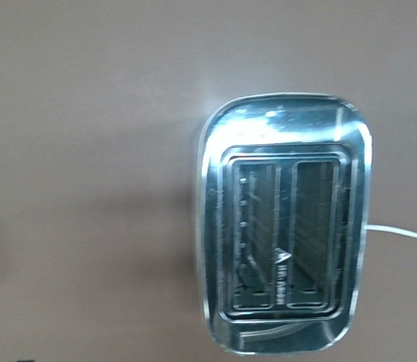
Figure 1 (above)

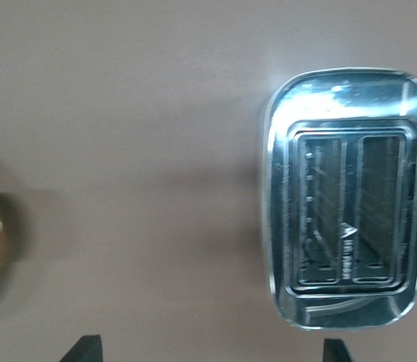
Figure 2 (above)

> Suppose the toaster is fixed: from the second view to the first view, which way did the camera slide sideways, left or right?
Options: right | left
right
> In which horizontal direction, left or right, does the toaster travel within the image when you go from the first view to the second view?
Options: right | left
right
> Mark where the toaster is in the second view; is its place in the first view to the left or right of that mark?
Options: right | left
left
